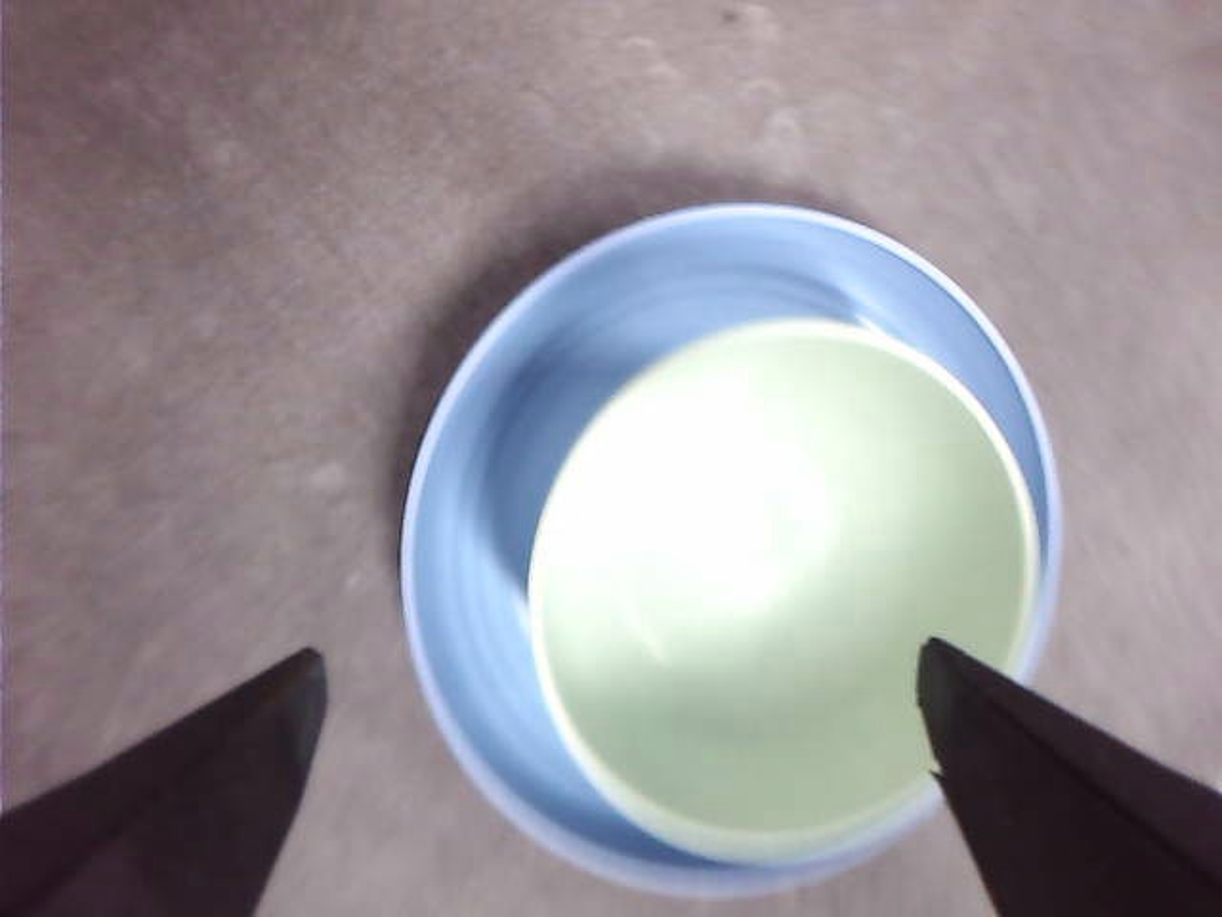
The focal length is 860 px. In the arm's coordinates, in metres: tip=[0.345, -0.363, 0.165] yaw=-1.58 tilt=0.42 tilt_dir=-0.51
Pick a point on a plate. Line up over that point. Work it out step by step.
Plate: at (478, 554)
Where the gripper would land: (551, 583)
Error right in the picture ≈ -0.016 m
Error up in the picture ≈ 0.003 m
Picture right, in the arm's axes = (cos(yaw), sin(yaw)) = (cos(-1.58), sin(-1.58)) = (-0.009, -1.000)
Picture up, in the arm's axes = (-sin(yaw), cos(yaw)) = (1.000, -0.009)
Move = error right * picture right + error up * picture up = -0.016 * (-0.009, -1.000) + 0.003 * (1.000, -0.009) = (0.003, 0.016) m
Target = tip + move = (0.345, -0.363) + (0.003, 0.016) = (0.348, -0.347) m
Length of the move = sqrt(0.003^2 + 0.016^2) = 0.016 m
Lined up before the move (within 0.02 m)? 0.016 < 0.02, so yes
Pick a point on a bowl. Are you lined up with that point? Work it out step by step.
Bowl: at (783, 574)
Where the gripper would land: (551, 583)
Error right in the picture ≈ 0.081 m
Error up in the picture ≈ -0.006 m
Picture right, in the arm's axes = (cos(yaw), sin(yaw)) = (cos(-1.58), sin(-1.58)) = (-0.009, -1.000)
Picture up, in the arm's axes = (-sin(yaw), cos(yaw)) = (1.000, -0.009)
Move = error right * picture right + error up * picture up = 0.081 * (-0.009, -1.000) + (-0.006) * (1.000, -0.009) = (-0.007, -0.081) m
Target = tip + move = (0.345, -0.363) + (-0.007, -0.081) = (0.338, -0.444) m
Length of the move = sqrt((-0.007)^2 + (-0.081)^2) = 0.081 m
Lined up (within 0.02 m)? 0.081 >= 0.02, so no
